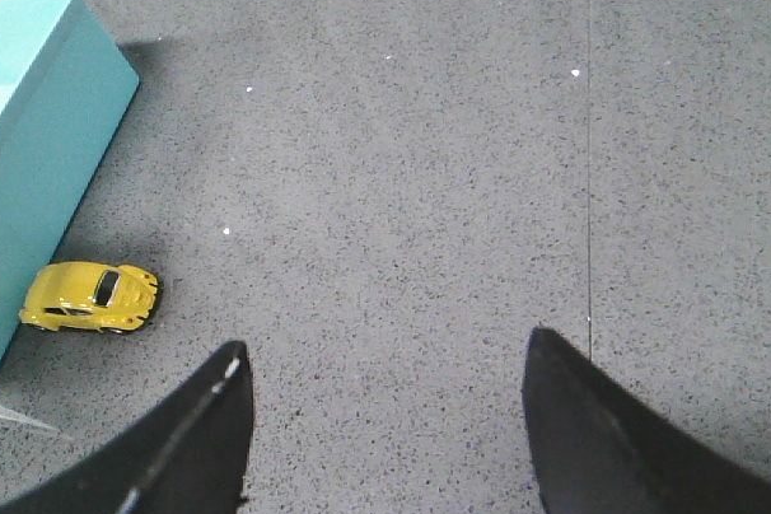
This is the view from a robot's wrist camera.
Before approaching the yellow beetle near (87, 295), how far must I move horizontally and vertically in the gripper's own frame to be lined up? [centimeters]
Go 20.4 centimeters to the left and 13.1 centimeters down.
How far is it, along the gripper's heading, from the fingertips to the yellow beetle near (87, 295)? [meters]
0.277 meters.
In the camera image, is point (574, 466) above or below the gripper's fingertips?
In the camera image, point (574, 466) is below the gripper's fingertips.
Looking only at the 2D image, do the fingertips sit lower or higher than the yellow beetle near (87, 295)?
In the 2D image, the fingertips appear lower than the yellow beetle near (87, 295).
